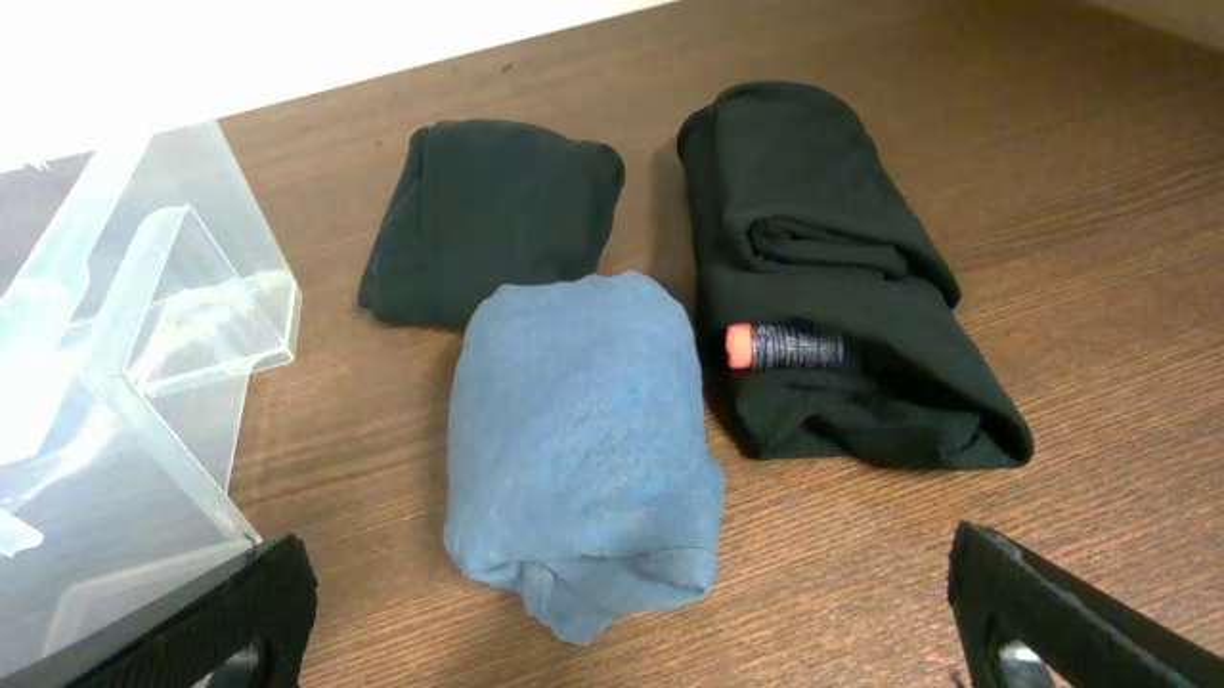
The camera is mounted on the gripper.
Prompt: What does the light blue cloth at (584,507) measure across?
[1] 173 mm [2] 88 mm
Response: 2

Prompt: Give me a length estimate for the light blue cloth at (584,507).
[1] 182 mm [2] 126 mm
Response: 2

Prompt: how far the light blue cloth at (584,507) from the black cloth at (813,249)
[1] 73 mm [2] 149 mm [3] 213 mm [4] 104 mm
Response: 2

